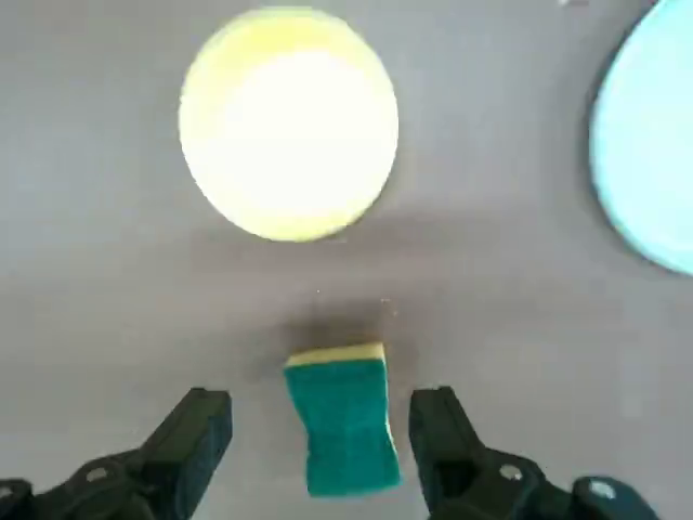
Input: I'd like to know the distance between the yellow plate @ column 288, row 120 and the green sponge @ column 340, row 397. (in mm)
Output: 171 millimeters
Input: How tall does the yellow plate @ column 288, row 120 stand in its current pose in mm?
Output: 38 millimeters
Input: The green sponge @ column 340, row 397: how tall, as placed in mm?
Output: 37 millimeters
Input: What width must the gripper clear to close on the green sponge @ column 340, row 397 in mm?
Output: 53 millimeters
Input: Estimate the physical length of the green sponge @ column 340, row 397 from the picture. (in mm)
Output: 97 millimeters
